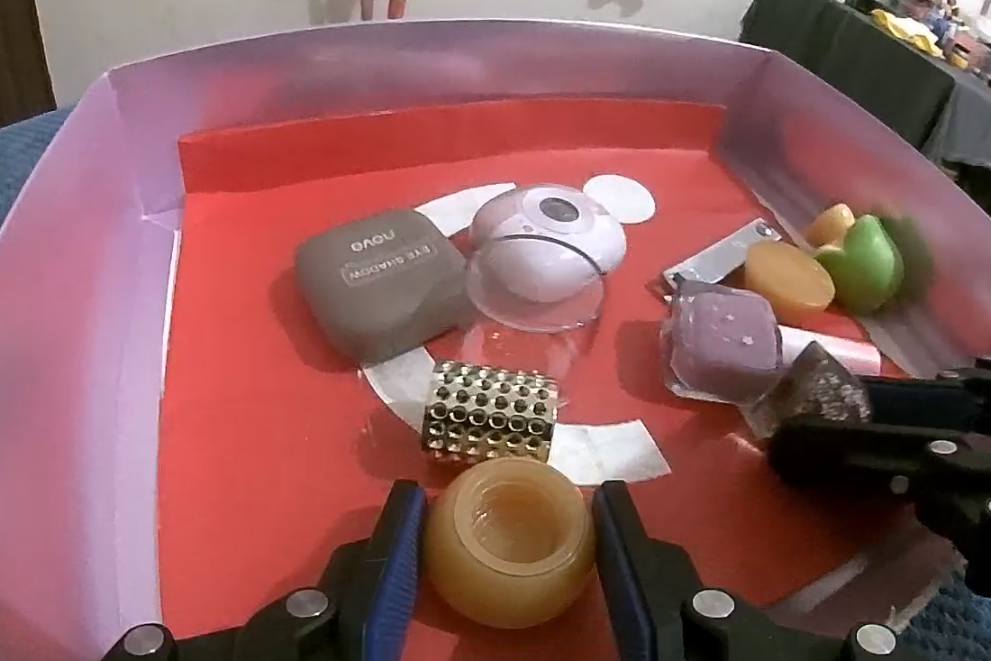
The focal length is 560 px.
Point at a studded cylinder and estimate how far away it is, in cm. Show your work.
Position in the image: (491, 417)
Edges: (425, 406), (554, 425)
Size in pixels = sqrt((554 - 425)^2 + (425 - 406)^2) = 130 px
Real size: about 2.9 cm
Distance from the camera = focal length * real size / size in pixels = 560 * 2.9 / 130 = 12.5 cm
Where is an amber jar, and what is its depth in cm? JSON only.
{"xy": [509, 554], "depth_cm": 10.3}
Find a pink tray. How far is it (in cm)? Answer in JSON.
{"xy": [34, 358], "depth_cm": 9.1}
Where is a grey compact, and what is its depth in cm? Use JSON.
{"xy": [381, 290], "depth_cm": 15.3}
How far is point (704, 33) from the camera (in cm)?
127.6
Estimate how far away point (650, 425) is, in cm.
15.6
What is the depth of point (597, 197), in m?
0.226
